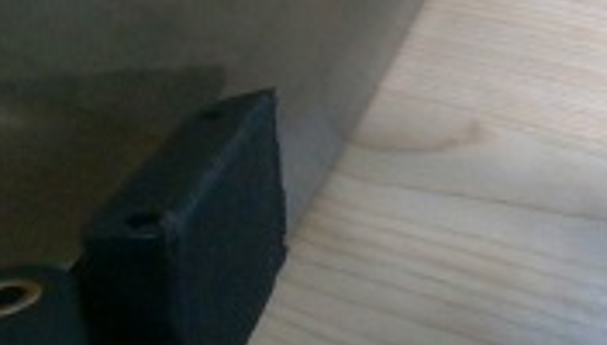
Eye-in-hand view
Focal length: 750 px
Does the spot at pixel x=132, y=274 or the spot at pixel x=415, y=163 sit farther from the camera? the spot at pixel x=415, y=163
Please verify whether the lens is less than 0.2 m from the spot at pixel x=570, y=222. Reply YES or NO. YES
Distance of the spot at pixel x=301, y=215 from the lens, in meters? 0.159 m
